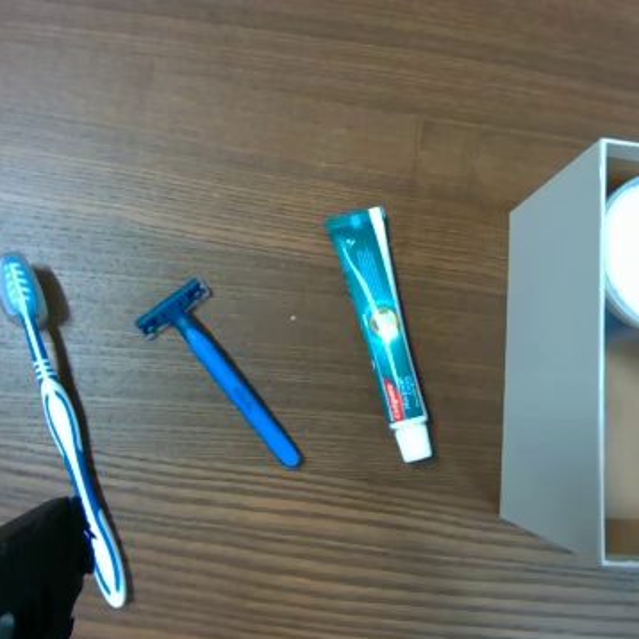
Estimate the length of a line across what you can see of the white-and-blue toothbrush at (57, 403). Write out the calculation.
Physical size ≈ 18.4 cm
Edges: (6, 254), (125, 600)
Size in pixels = √((125 − 6)² + (600 − 254)²) = 366 px
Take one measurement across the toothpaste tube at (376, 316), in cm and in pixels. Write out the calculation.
Physical size ≈ 14.2 cm
Edges: (354, 213), (407, 461)
Size in pixels = √((407 − 354)² + (461 − 213)²) = 254 px
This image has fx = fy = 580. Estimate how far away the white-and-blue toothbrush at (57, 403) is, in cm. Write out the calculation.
Depth = focal length × physical size ÷ size in pixels = 580 × 18.4 ÷ 366 = 29.2 cm
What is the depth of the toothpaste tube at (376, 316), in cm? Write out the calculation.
Depth = focal length × physical size ÷ size in pixels = 580 × 14.2 ÷ 254 = 32.4 cm
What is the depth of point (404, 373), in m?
0.313
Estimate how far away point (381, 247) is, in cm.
32.9
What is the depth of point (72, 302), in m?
0.311
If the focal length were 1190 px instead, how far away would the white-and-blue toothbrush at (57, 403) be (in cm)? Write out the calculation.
Depth = focal length × physical size ÷ size in pixels = 1190 × 18.4 ÷ 366 = 59.8 cm
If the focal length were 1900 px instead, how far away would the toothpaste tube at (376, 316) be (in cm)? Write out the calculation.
Depth = focal length × physical size ÷ size in pixels = 1900 × 14.2 ÷ 254 = 106.2 cm
